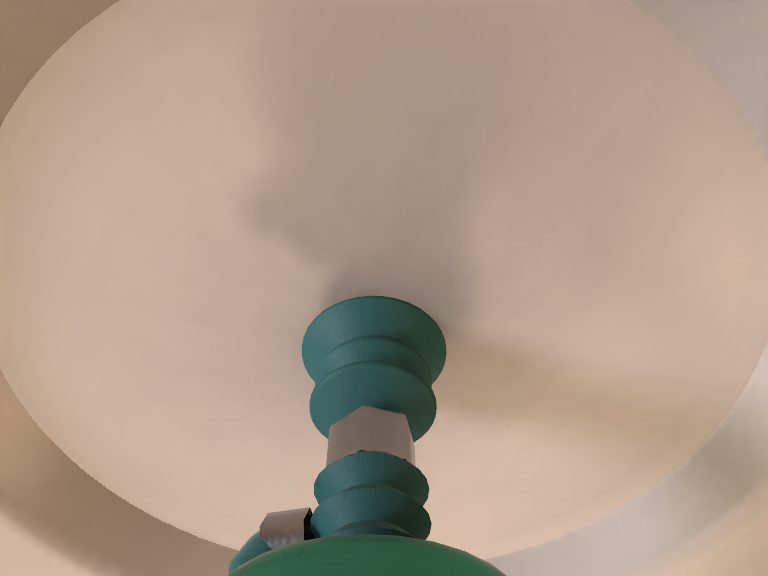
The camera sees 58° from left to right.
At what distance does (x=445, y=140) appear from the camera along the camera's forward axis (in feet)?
0.316

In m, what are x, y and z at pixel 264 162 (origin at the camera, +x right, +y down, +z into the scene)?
(-0.017, -0.018, 0.098)

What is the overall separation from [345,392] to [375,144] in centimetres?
3.7

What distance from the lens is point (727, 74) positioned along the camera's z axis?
0.089 meters

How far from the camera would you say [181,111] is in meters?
0.094

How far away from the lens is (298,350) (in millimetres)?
120

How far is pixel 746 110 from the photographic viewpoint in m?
0.093

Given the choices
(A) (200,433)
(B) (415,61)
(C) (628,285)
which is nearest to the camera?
(B) (415,61)

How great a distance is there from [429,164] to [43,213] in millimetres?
58

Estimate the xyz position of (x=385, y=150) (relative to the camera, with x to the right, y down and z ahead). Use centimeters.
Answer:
(0.0, -1.9, 9.7)

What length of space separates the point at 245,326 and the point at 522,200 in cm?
5.0

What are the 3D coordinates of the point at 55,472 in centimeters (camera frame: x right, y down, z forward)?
(-6.4, 3.6, 13.5)

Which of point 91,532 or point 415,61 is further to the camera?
point 91,532

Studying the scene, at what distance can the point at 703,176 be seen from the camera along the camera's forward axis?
10.0 centimetres

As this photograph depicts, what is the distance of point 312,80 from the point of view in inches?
3.59

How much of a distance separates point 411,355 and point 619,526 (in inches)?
2.75

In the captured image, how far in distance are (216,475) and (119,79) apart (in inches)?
3.20

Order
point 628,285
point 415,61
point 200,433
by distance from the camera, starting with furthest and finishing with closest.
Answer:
point 200,433 > point 628,285 > point 415,61

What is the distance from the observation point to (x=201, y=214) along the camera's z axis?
0.339 feet

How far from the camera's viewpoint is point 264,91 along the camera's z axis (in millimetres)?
92

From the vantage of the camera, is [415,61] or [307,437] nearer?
[415,61]

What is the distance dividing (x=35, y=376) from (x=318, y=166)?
6.7 cm

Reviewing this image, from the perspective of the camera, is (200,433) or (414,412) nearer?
(414,412)
